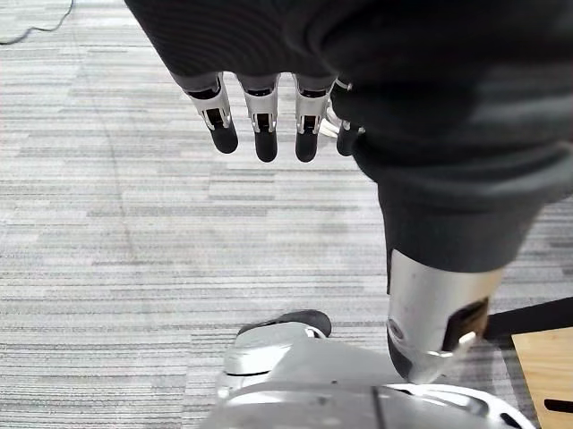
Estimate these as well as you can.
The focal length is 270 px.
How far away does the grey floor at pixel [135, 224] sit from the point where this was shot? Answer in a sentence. Along the camera's viewing axis, the grey floor at pixel [135, 224] is 663 millimeters out.
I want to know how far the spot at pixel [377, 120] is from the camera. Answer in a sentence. Looking through the camera, the spot at pixel [377, 120] is about 59 millimeters away.
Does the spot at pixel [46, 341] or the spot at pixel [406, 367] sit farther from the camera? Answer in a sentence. Of the spot at pixel [46, 341] and the spot at pixel [406, 367], the more distant from the viewpoint is the spot at pixel [46, 341].
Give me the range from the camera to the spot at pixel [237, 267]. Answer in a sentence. Along the camera's viewing axis, the spot at pixel [237, 267] is 611 millimeters out.
